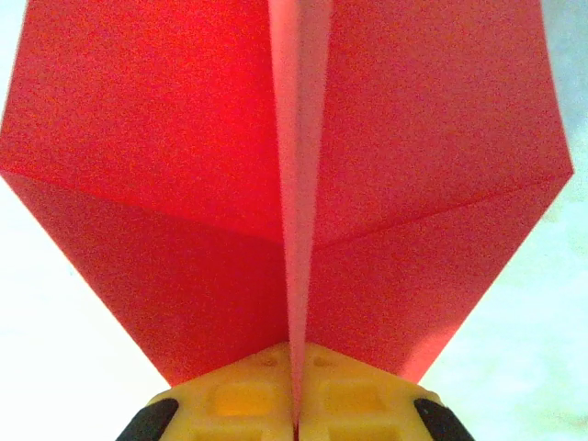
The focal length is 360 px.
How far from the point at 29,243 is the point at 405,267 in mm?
103

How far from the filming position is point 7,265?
10.4 centimetres

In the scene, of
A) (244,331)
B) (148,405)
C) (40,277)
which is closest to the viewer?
(148,405)

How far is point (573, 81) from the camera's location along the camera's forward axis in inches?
3.16

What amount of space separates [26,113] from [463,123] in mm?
88

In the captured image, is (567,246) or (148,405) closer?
(148,405)

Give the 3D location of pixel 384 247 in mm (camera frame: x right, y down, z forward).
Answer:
(21, 5, 85)

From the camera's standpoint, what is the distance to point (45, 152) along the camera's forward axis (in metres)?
0.07

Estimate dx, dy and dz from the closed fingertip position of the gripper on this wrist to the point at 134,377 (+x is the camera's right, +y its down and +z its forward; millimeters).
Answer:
(-52, 14, 23)

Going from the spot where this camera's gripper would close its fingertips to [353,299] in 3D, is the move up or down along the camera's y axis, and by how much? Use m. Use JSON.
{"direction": "up", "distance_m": 0.017}

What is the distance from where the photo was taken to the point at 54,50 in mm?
63

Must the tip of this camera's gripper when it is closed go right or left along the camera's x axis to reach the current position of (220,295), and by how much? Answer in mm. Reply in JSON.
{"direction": "left", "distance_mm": 17}

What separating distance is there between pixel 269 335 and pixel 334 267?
22 millimetres

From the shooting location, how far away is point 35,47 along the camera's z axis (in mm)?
63

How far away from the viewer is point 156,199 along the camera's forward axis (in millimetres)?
74

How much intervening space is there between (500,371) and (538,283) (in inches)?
1.21

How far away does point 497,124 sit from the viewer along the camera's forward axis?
8.0 centimetres

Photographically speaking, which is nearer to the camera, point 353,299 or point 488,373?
point 353,299

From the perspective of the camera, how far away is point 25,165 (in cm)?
6.8

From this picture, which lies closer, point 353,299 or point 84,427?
point 353,299

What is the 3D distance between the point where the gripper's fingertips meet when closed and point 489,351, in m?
0.06

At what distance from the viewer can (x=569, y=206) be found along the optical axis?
0.295 ft

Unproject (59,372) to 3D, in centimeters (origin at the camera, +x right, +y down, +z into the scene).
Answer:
(-7.7, 4.9, 11.7)

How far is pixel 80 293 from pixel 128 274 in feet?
0.14

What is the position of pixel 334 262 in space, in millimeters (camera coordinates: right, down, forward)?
(9, 9, 84)

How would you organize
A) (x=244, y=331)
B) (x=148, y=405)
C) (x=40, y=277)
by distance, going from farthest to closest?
(x=40, y=277) → (x=244, y=331) → (x=148, y=405)
